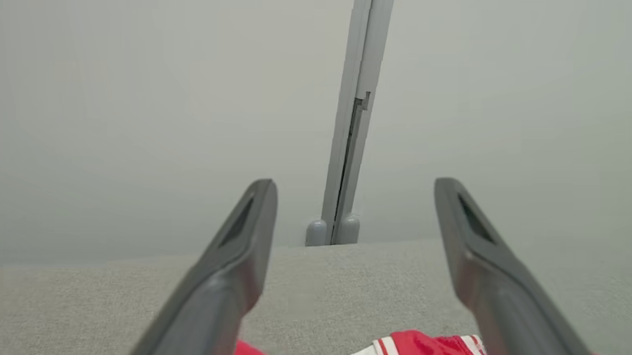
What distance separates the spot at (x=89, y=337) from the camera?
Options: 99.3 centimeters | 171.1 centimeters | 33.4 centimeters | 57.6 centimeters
33.4 centimeters
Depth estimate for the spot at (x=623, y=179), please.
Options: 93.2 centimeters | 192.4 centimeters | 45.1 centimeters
93.2 centimeters
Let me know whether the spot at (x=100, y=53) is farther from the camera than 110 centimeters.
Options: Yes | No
No
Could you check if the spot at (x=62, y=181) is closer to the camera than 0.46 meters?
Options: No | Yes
No
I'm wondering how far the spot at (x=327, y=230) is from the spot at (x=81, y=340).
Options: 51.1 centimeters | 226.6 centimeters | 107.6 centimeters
51.1 centimeters
